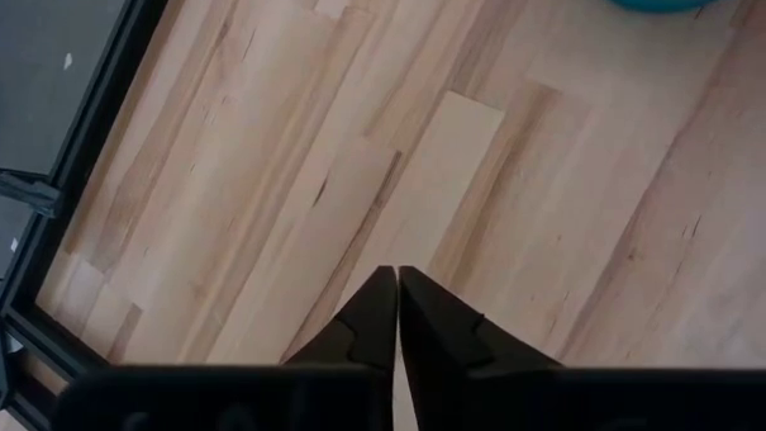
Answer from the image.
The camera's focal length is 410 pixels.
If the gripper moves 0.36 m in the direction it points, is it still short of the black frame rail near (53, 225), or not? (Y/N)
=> N
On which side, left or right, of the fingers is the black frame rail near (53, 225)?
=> Left
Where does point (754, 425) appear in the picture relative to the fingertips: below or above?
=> Below
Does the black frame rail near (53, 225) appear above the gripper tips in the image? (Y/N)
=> Y
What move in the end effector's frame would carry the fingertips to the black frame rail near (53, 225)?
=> Left 0.279 m, down 0.069 m, forward 0.230 m
